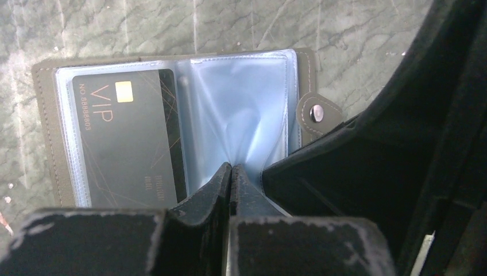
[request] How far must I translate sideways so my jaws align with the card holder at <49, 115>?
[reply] My estimate is 10.7 centimeters left.
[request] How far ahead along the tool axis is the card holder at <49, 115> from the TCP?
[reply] 1.9 centimeters more.
